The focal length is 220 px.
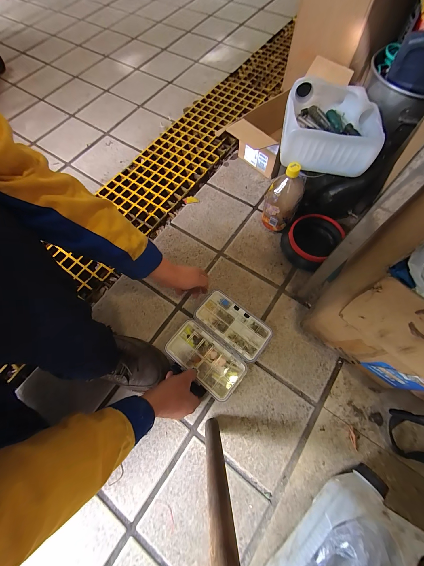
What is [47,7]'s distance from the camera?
56.53 inches

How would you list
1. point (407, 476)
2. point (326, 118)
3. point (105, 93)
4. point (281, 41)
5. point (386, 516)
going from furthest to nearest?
point (281, 41)
point (105, 93)
point (326, 118)
point (407, 476)
point (386, 516)

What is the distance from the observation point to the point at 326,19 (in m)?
0.72

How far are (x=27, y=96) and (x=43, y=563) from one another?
1719 millimetres

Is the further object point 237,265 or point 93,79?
point 93,79

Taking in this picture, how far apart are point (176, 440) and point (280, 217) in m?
0.62

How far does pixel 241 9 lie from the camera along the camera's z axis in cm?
129.1

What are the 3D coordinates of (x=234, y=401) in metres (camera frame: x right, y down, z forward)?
(0.054, 0.282, 0.523)

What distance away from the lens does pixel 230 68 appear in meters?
1.08

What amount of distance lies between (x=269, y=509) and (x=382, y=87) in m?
1.04

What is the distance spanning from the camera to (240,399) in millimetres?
523

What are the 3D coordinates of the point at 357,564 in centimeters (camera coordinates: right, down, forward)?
(22.5, 43.3, 33.6)

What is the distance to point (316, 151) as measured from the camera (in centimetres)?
50.3

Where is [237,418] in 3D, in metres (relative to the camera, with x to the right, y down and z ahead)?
(0.060, 0.314, 0.509)

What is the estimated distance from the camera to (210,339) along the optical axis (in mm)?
547

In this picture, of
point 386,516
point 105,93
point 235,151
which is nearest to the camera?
point 386,516

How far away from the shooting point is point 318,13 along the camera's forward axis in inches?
28.78

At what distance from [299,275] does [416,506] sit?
533mm

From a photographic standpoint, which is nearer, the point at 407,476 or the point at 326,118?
the point at 407,476

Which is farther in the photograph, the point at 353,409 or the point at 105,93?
the point at 105,93

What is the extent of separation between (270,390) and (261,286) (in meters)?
0.27

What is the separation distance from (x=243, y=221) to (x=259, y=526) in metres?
0.74

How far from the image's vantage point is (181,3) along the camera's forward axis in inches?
53.86
